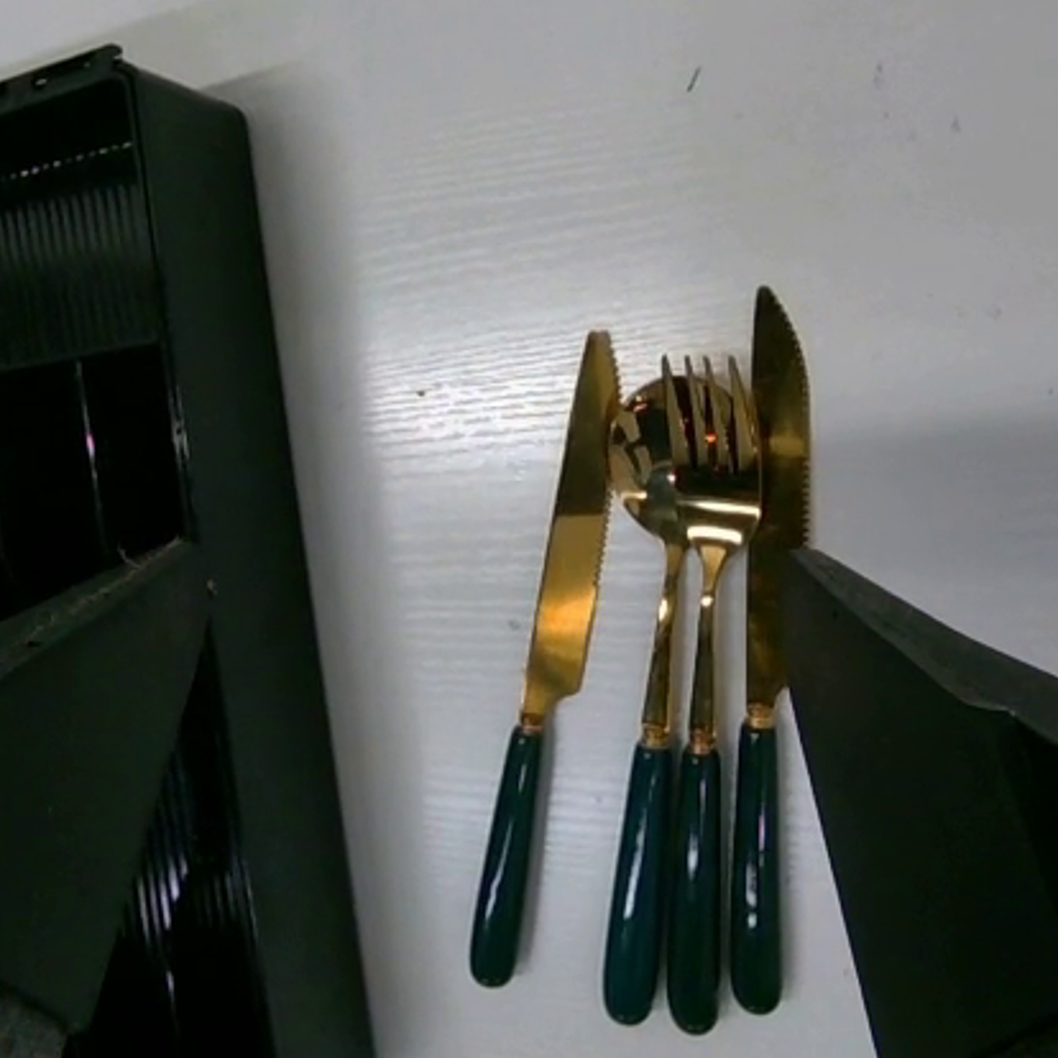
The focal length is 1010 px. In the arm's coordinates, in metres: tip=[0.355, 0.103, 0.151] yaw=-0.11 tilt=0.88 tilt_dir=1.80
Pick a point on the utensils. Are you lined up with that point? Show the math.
Utensils: pixel (683, 857)
Where the gripper would land if lowered straight down: (679, 490)
Offset right in the picture ≈ 0.002 m
Offset up in the picture ≈ -0.100 m
Picture right, in the arm's axes = (cos(yaw), sin(yaw)) = (cos(-0.11), sin(-0.11)) = (0.994, -0.110)
Picture up, in the arm's axes = (-sin(yaw), cos(yaw)) = (0.110, 0.994)
Move = offset right × picture right + offset up × picture up = 0.002 × (0.994, -0.110) + (-0.100) × (0.110, 0.994) = (-0.009, -0.100) m
New position = tip + move = (0.355, 0.103) + (-0.009, -0.100) = (0.346, 0.003) m
Distance to move = √((-0.009)² + (-0.100)²) = 0.100 m
Lined up (within 0.02 m)? 0.100 ≥ 0.02, so no
